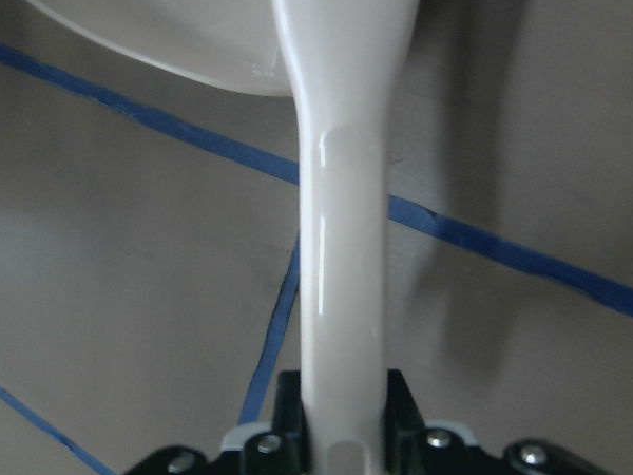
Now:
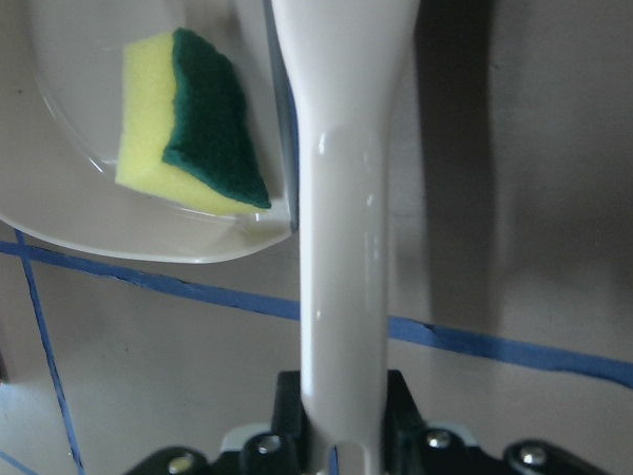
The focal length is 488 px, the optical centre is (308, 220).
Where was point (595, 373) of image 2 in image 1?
[572, 284]
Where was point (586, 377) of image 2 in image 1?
[562, 286]
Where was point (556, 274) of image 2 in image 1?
[573, 186]
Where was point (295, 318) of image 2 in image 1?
[291, 180]
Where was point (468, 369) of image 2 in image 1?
[455, 262]
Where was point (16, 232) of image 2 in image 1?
out of view
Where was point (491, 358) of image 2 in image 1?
[481, 254]
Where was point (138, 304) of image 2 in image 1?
[113, 134]
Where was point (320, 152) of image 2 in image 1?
moved
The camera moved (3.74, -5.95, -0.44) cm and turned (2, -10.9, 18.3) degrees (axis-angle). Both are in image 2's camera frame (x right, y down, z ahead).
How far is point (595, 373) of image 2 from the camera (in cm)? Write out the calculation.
In image 1: (572, 284)
Lens distortion: small
Without the rotation = (572, 284) rotated by (-2, 10.9, -18.3) degrees = (718, 197)
Disparity in y = 197 − 373 = -176 px
Pixels from centre = 197 − 220 = -23 px
Depth = (focal length × move down − pixels from centre × move ahead) ÷ disparity = (488 × (-5.95) − (-23) × (-0.44)) ÷ (-176) = (-2903.6 − 10.12) ÷ (-176) = -2913.72 ÷ (-176) = 16.6 cm
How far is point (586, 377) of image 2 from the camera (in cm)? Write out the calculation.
In image 1: (562, 286)
Lens distortion: small
Without the rotation = (562, 286) rotated by (-2, 10.9, -18.3) degrees = (707, 202)
Disparity in y = 202 − 377 = -175 px
Pixels from centre = 202 − 220 = -18 px
Depth = (focal length × move down − pixels from centre × move ahead) ÷ disparity = (488 × (-5.95) − (-18) × (-0.44)) ÷ (-175) = (-2903.6 − 7.92) ÷ (-175) = -2911.52 ÷ (-175) = 16.6 cm
